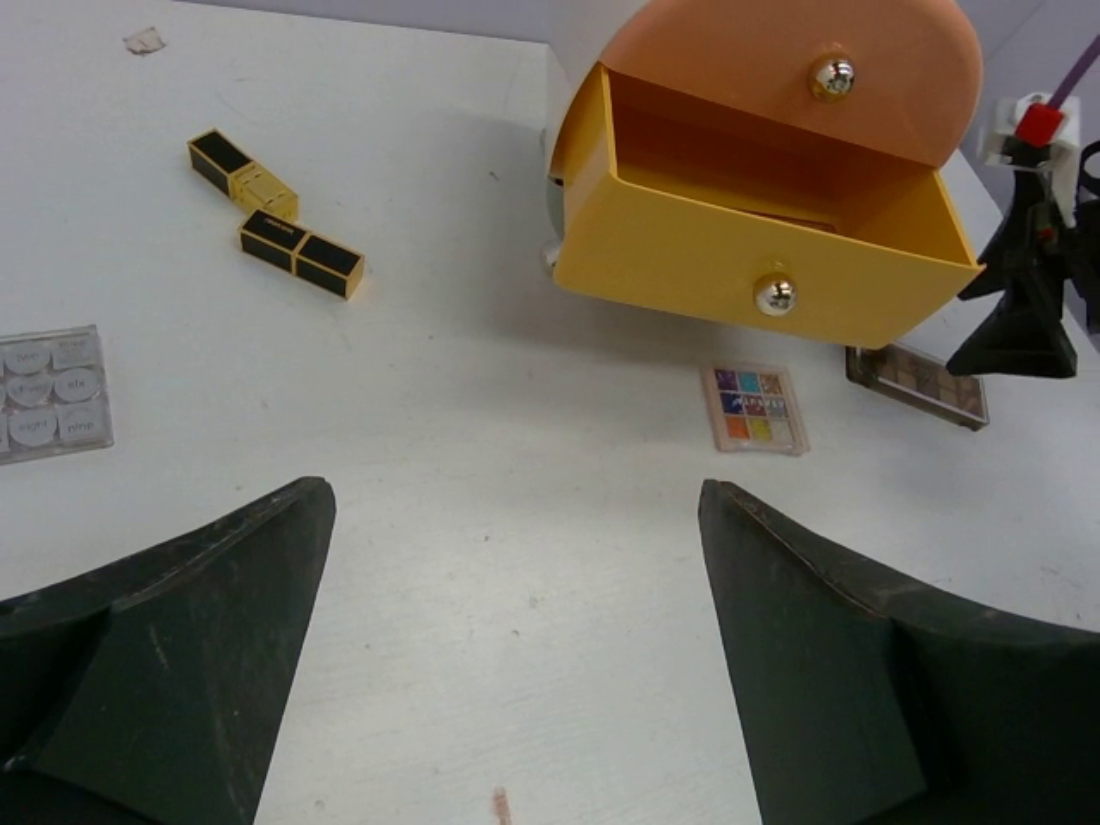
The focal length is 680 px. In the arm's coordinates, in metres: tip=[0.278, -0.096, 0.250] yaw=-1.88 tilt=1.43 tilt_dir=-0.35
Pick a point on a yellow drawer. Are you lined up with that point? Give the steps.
Yellow drawer: at (849, 244)
Going straight down, the gripper lands at: (384, 678)
Error right in the picture ~ 0.187 m
Error up in the picture ~ 0.189 m
Picture right, in the arm's axes = (cos(yaw), sin(yaw)) = (cos(-1.88), sin(-1.88)) = (-0.304, -0.953)
Picture up, in the arm's axes = (-sin(yaw), cos(yaw)) = (0.953, -0.304)
Move = error right * picture right + error up * picture up = 0.187 * (-0.304, -0.953) + 0.189 * (0.953, -0.304) = (0.123, -0.236) m
New position = tip + move = (0.278, -0.096) + (0.123, -0.236) = (0.401, -0.332) m
Length of the move = sqrt(0.123**2 + (-0.236)**2) = 0.266 m
Lined up (within 0.02 m)? 0.266 >= 0.02, so no
